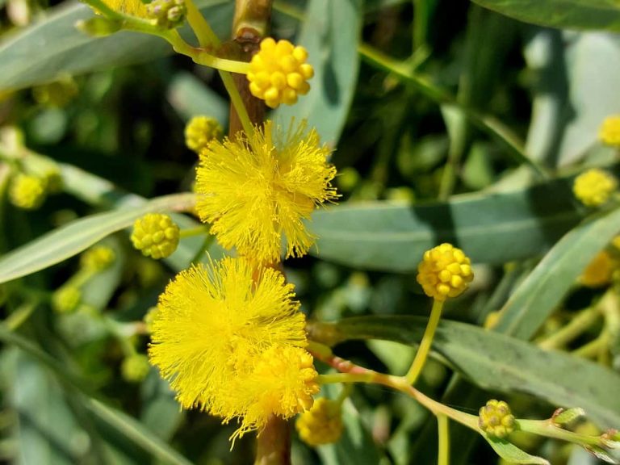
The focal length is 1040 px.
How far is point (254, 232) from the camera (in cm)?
8.5
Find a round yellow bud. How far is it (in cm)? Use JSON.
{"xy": [279, 73], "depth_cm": 7.9}
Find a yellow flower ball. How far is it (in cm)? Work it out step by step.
Pixel: (234, 343)
Edge pixels: (178, 275), (292, 414)
Size in pixels = √((292 - 178)² + (414 - 275)²) = 180 px
Real size ≈ 1.5 cm
Distance from the camera = focal length × real size / size in pixels = 1040 × 1.5 / 180 = 8.7 cm
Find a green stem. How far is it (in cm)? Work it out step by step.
Pixel: (403, 388)
Edge pixels: (319, 375), (477, 421)
Size in pixels = √((477 - 319)² + (421 - 375)²) = 165 px
Real size ≈ 1.4 cm
Distance from the camera = focal length × real size / size in pixels = 1040 × 1.4 / 165 = 8.8 cm
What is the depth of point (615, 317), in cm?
11.8
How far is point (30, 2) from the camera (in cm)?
13.4
